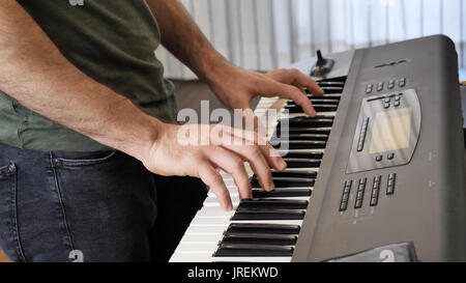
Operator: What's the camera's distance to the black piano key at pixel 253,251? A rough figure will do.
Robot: roughly 111 cm
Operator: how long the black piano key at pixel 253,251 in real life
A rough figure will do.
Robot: roughly 9 cm
